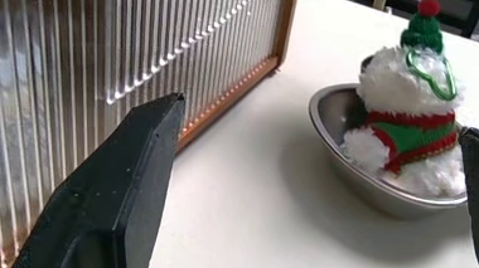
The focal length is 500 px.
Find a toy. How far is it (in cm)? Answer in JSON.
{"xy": [407, 106], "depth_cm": 33.4}
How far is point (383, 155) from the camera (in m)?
0.330
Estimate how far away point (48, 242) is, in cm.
6.5
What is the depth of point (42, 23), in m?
0.185
